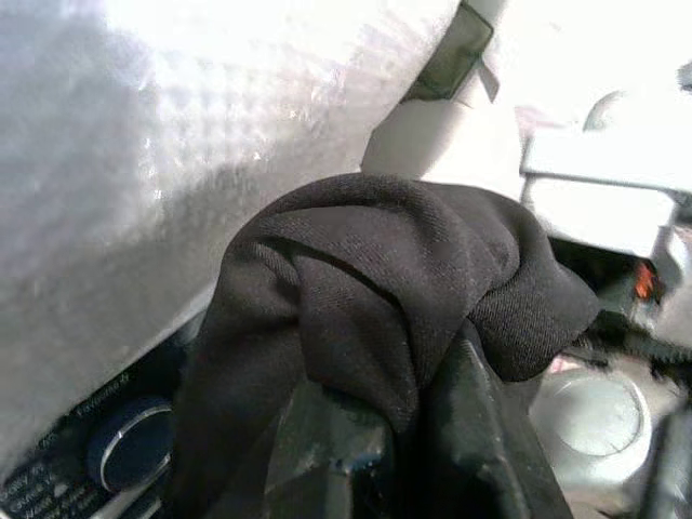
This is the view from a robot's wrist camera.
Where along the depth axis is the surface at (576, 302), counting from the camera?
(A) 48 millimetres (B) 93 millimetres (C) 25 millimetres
B

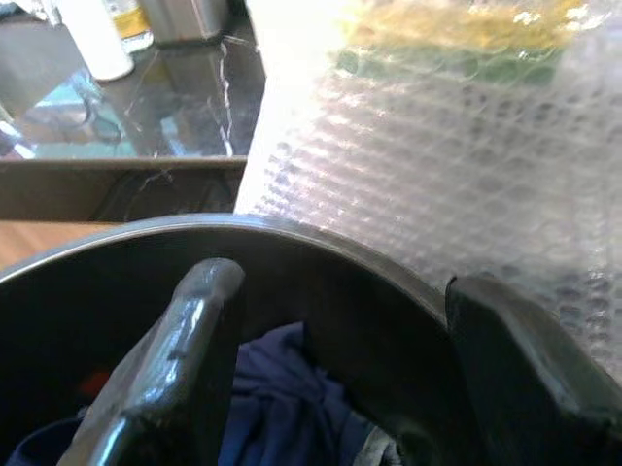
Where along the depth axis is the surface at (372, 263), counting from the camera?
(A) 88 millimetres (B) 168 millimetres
B

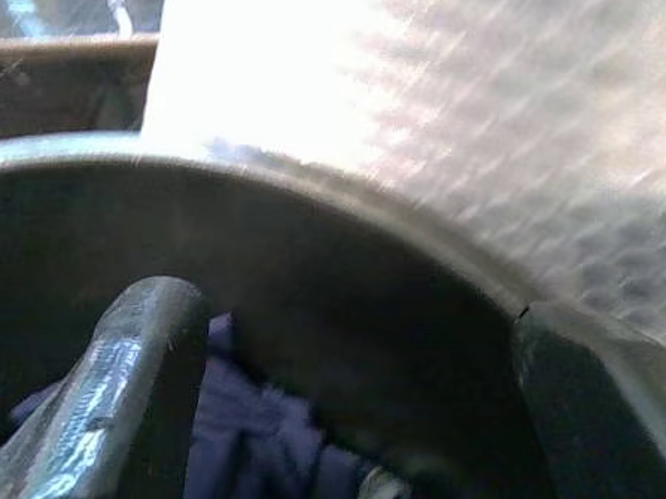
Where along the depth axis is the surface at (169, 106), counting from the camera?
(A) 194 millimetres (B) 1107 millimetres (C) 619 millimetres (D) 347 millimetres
A

